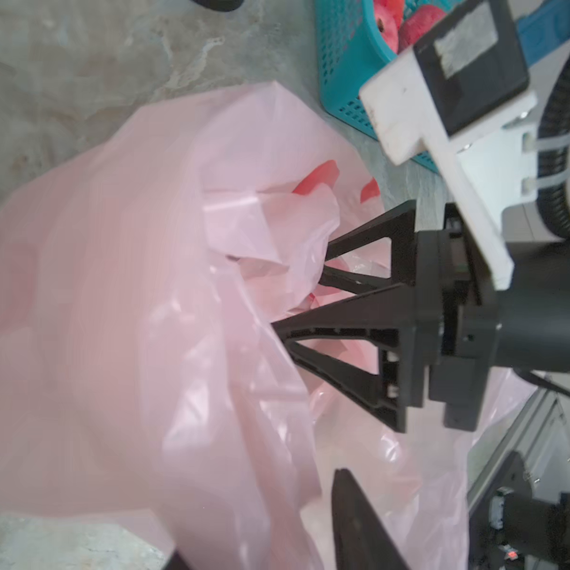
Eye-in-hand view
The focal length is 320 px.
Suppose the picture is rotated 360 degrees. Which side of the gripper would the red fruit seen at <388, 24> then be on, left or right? right
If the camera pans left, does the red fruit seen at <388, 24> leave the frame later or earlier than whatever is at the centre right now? earlier
